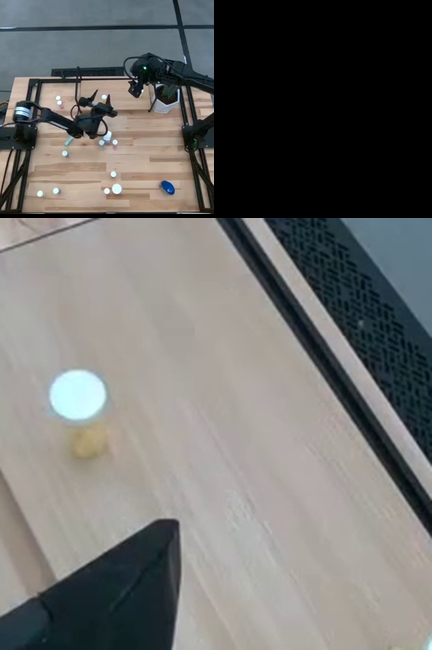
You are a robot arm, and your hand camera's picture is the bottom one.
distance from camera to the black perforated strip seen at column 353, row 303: 82.1 centimeters.
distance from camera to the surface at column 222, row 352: 40.2 centimeters.
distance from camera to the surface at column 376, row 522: 36.8 centimeters.
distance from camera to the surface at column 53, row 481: 36.0 centimeters.
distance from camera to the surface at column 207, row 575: 34.7 centimeters.
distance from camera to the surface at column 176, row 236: 43.1 centimeters.
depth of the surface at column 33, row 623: 7.0 centimeters.
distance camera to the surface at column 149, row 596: 8.7 centimeters.
